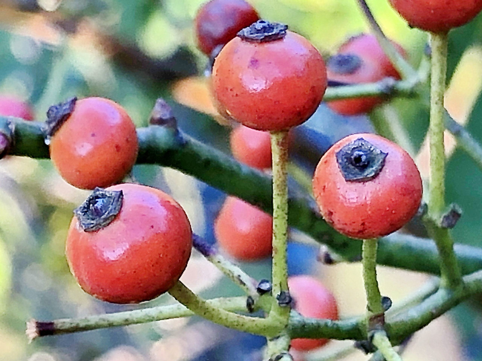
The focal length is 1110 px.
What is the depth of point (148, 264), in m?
0.069
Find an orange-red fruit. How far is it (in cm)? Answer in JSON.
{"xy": [132, 248], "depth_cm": 6.9}
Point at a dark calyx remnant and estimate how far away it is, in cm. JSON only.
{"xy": [360, 161], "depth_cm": 6.9}
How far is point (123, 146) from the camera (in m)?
0.081
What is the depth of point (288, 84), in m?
0.072
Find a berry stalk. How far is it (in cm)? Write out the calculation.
Location: (439, 163)
Opposite edges: (433, 32), (445, 285)
Apparent size = sqrt((445 - 433)^2 + (285 - 32)^2) = 253 px
Actual size: about 1.9 cm
Distance = focal length * actual size / apparent size = 1110 * 1.9 / 253 = 8.3 cm
